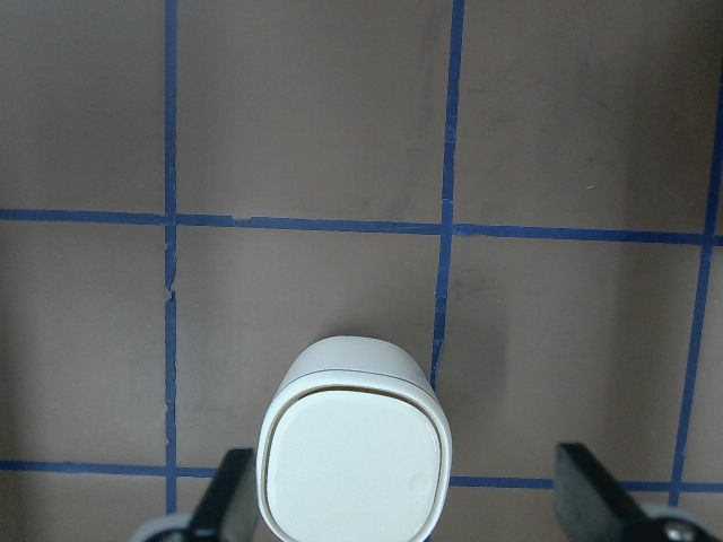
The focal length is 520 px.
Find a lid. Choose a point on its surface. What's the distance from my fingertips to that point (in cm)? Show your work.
Where the fingertips would meet: at (403, 463), depth ≈ 16.0 cm
Lid: at (353, 468), depth ≈ 34.5 cm
Ahead = object depth - fingertip depth = 34.5 - 16.0 = 18.5 cm
Right of the fingertips ≈ -2.1 cm
Down from the fingertips ≈ 7.3 cm
Total distance = √(ahead² + right² + down²) = √(18.5² + (-2.1)² + 7.3²) = 20.0 cm
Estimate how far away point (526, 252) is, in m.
0.46
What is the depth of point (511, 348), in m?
0.48
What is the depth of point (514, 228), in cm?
46.1
